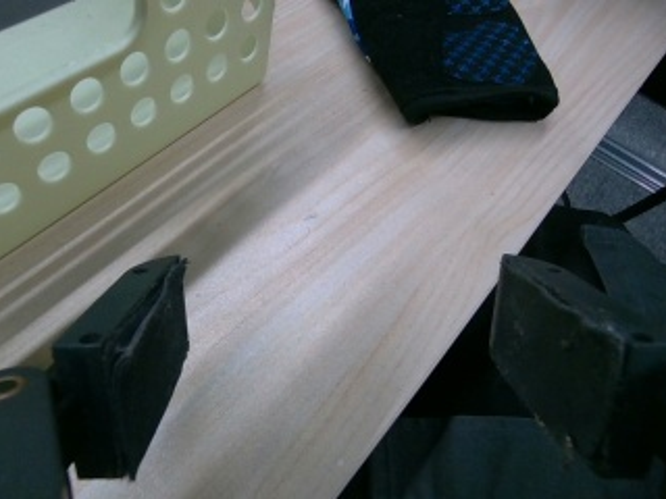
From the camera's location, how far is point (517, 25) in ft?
0.675

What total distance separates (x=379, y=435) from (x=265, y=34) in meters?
0.133

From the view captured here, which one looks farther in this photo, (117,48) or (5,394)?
(117,48)

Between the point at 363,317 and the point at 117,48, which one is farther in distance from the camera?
the point at 363,317

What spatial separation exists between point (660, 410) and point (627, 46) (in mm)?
235

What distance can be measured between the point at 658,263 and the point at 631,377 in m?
0.254

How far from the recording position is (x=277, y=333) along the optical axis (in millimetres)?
127

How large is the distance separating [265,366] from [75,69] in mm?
88

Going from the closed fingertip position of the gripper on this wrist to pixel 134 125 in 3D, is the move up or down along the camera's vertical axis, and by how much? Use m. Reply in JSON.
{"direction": "up", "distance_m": 0.044}

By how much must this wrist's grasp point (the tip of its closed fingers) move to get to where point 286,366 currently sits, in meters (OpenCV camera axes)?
(-0.015, 0.025, 0.009)

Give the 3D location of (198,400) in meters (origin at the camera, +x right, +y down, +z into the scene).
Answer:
(-0.035, 0.039, 0.114)

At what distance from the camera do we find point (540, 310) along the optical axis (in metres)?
0.081

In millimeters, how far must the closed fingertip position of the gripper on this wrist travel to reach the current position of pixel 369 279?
29

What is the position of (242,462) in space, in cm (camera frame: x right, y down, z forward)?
(-2.2, 5.2, 10.9)

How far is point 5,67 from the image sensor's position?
158mm

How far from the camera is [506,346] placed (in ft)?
0.305

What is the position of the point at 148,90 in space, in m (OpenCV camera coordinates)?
(-0.053, -0.045, 0.125)

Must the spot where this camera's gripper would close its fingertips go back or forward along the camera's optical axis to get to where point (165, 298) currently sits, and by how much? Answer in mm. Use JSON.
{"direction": "back", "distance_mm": 32}

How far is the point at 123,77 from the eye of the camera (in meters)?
0.115

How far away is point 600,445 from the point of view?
0.219 ft

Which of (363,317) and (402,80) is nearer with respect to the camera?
(363,317)

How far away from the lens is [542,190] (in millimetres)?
174

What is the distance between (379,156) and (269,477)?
0.369 ft

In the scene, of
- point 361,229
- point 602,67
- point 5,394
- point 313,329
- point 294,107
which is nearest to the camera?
point 5,394

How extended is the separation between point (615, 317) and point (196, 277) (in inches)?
4.03

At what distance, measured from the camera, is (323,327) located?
0.429 ft

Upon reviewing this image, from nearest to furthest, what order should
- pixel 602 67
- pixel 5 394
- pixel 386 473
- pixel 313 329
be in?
pixel 5 394 < pixel 313 329 < pixel 386 473 < pixel 602 67
